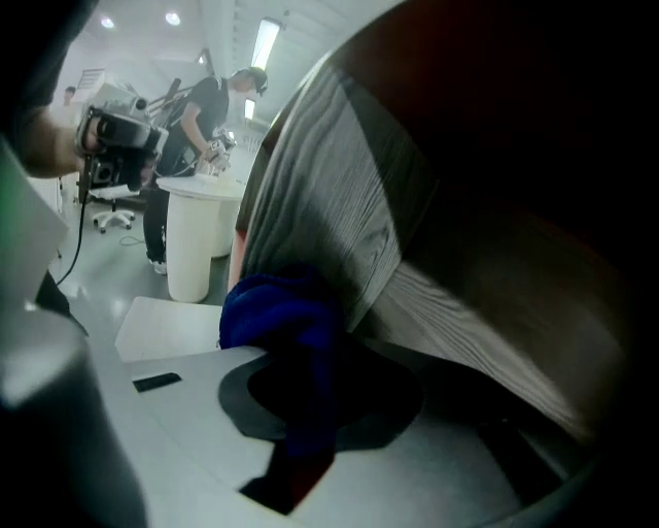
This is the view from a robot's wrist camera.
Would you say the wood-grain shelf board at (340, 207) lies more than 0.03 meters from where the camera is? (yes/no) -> yes
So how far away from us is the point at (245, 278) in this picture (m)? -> 0.095 meters
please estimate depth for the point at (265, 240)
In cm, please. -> 7.5 centimeters
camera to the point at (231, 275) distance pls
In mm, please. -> 191 millimeters
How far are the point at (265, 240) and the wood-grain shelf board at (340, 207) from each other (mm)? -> 45 millimeters
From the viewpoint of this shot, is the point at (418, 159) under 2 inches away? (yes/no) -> no
